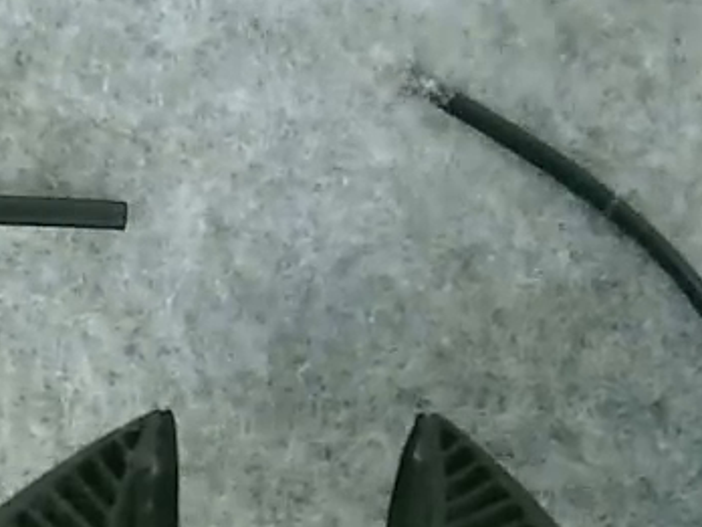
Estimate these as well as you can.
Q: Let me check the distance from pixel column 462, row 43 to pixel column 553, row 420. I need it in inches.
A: About 3.0 inches apart.
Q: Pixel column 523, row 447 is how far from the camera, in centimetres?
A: It's about 18.1 centimetres away.
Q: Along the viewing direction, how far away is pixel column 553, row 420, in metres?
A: Its depth is about 0.182 metres.
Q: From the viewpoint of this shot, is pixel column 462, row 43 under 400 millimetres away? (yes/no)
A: yes
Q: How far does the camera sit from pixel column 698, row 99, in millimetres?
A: I'd say 195 millimetres.
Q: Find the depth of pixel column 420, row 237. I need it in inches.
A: The depth is 7.1 inches.
